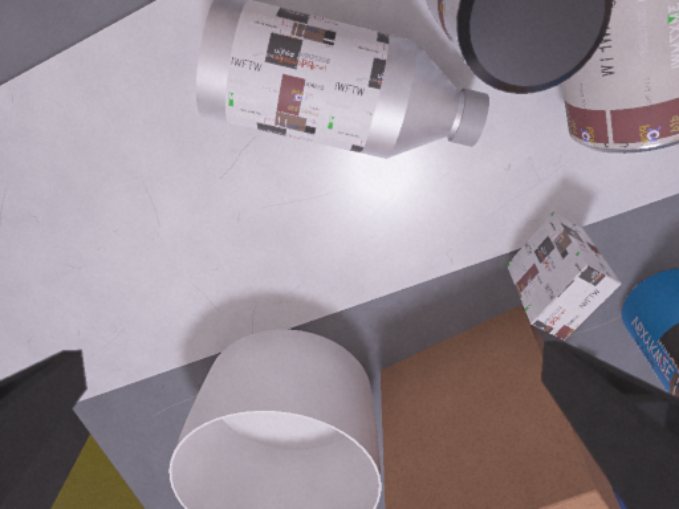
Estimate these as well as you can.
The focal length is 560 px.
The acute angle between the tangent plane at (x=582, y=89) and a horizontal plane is 64 deg.
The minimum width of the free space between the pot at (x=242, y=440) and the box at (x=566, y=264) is 13 centimetres.
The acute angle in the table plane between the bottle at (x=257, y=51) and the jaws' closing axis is 13 deg.
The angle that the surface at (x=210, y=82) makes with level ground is 8 deg.
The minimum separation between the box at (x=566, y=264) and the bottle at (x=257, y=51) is 9 centimetres.
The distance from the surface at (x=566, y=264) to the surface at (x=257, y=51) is 21 centimetres.
